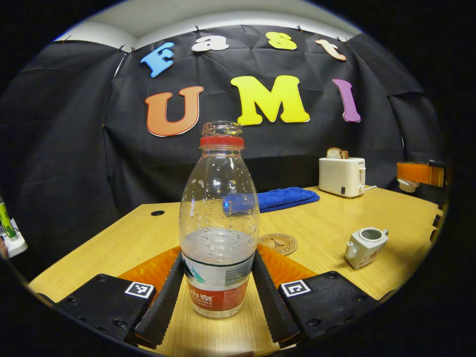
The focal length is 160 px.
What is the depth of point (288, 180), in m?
0.62
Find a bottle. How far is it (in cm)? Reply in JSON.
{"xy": [219, 213], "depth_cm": 9.3}
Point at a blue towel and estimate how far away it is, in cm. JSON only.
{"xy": [288, 197], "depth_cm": 45.2}
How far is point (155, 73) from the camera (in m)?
0.58
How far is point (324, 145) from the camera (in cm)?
57.1
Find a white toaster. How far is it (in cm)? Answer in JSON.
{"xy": [341, 171], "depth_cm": 44.8}
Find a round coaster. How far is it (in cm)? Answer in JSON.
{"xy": [279, 242], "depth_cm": 26.0}
